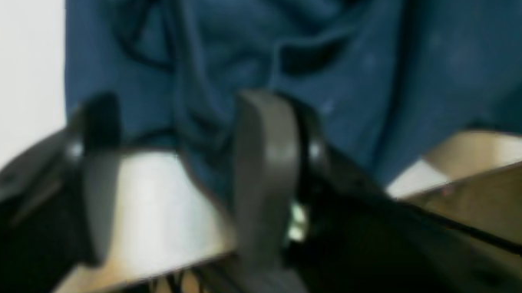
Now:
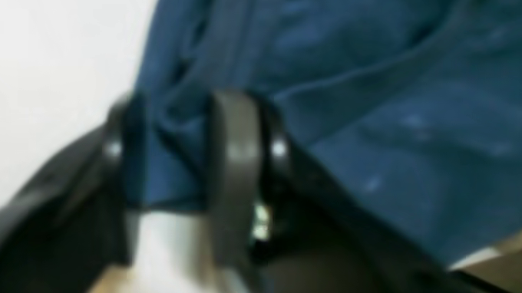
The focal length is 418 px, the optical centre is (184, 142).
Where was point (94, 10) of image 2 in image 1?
out of view
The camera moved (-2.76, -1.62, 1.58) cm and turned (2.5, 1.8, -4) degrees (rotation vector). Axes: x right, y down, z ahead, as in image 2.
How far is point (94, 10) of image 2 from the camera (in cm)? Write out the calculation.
In image 1: out of view, so can't triangulate
Estimated depth ≈ 11.3 cm
